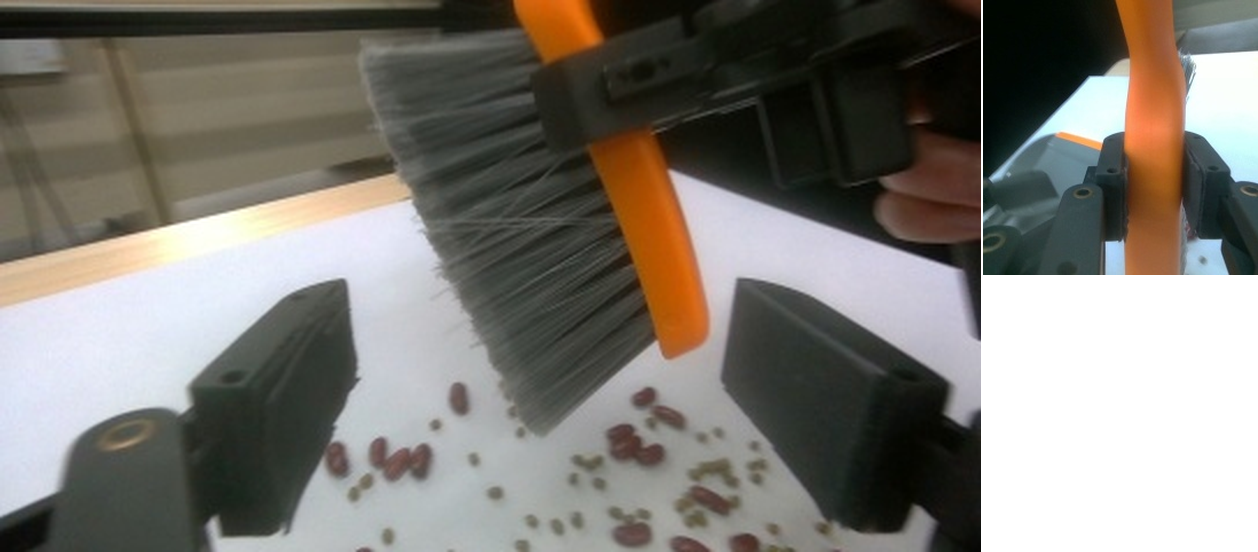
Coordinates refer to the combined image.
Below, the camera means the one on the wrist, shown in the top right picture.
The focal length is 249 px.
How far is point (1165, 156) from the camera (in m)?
0.087
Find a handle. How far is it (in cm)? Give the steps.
Position in the image: (1156, 131)
Edge pixels: (1125, 138), (1183, 136)
Apparent span = √((1183 - 1125)² + (138 - 136)²) = 58 px
Physical span ≈ 2.0 cm
Depth = focal length · physical span / apparent span = 249 · 2.0 / 58 = 8.6 cm
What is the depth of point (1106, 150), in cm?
9.2
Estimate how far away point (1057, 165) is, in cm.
37.9
